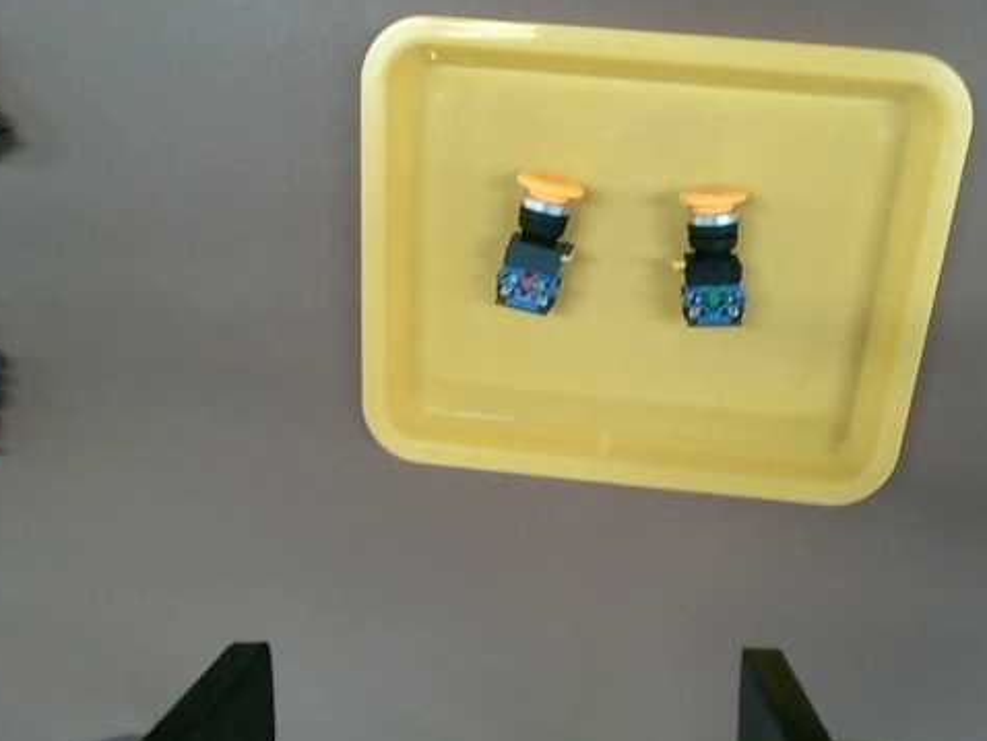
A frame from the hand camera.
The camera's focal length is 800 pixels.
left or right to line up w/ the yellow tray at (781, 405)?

right

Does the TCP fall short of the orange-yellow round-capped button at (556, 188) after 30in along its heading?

no

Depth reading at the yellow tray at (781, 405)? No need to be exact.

20in

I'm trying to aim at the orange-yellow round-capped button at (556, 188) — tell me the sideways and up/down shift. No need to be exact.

right 0in and up 5in

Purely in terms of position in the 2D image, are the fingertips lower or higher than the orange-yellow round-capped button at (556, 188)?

lower

